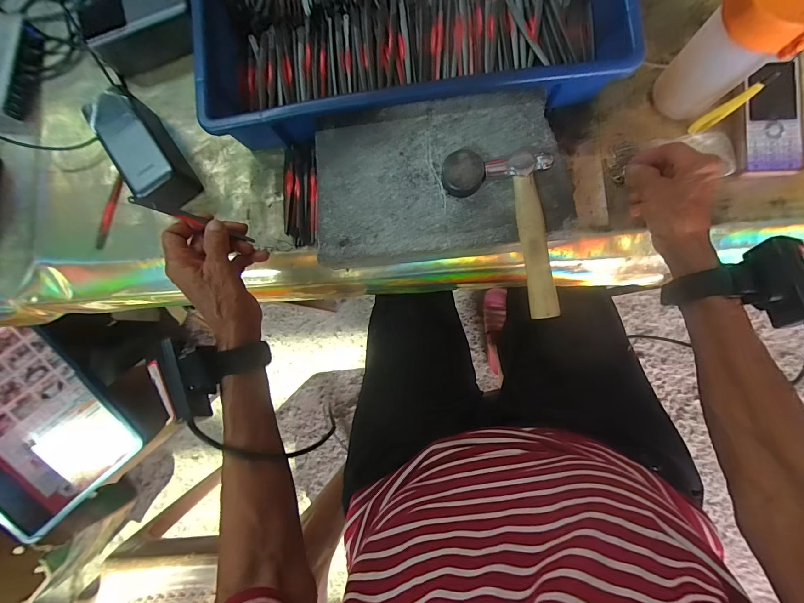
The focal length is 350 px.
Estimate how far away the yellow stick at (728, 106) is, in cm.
32.8
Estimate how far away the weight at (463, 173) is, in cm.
32.4
